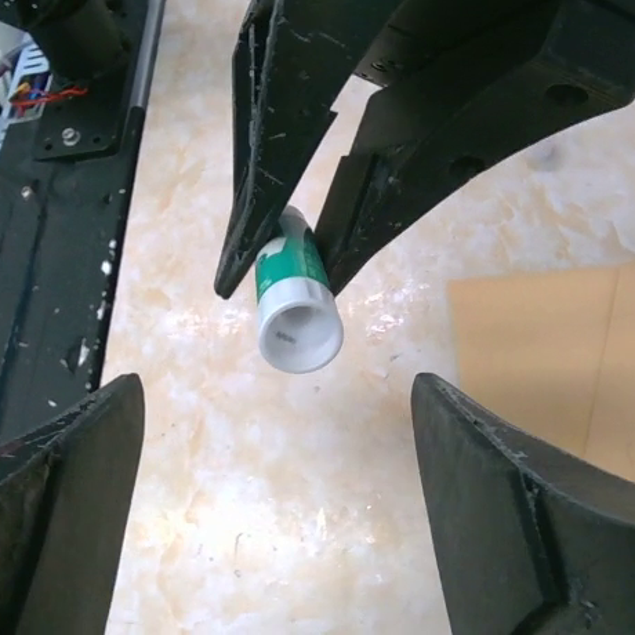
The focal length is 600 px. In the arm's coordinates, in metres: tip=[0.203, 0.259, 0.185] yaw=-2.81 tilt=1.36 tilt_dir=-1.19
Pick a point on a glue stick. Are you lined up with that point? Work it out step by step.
Glue stick: at (300, 323)
Spot straight below the gripper: (278, 390)
Gap right in the image ≈ 0.009 m
Gap up in the image ≈ 0.008 m
Image right, in the arm's axes = (cos(yaw), sin(yaw)) = (cos(-2.81), sin(-2.81)) = (-0.946, -0.326)
Image up, in the arm's axes = (-sin(yaw), cos(yaw)) = (0.326, -0.946)
Move = gap right × image right + gap up × image up = 0.009 × (-0.946, -0.326) + 0.008 × (0.326, -0.946) = (-0.006, -0.011) m
New position = tip + move = (0.203, 0.259) + (-0.006, -0.011) = (0.197, 0.248) m
Distance to move = √((-0.006)² + (-0.011)²) = 0.013 m
Lined up (within 0.02 m)? 0.013 < 0.02, so yes
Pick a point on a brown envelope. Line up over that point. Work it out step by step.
Brown envelope: at (572, 365)
Spot straight below the gripper: (278, 390)
Gap right in the image ≈ 0.118 m
Gap up in the image ≈ 0.067 m
Image right, in the arm's axes = (cos(yaw), sin(yaw)) = (cos(-2.81), sin(-2.81)) = (-0.946, -0.326)
Image up, in the arm's axes = (-sin(yaw), cos(yaw)) = (0.326, -0.946)
Move = gap right × image right + gap up × image up = 0.118 × (-0.946, -0.326) + 0.067 × (0.326, -0.946) = (-0.090, -0.102) m
New position = tip + move = (0.203, 0.259) + (-0.090, -0.102) = (0.113, 0.157) m
Distance to move = √((-0.090)² + (-0.102)²) = 0.136 m
Lined up already (within 0.02 m)? 0.136 ≥ 0.02, so no
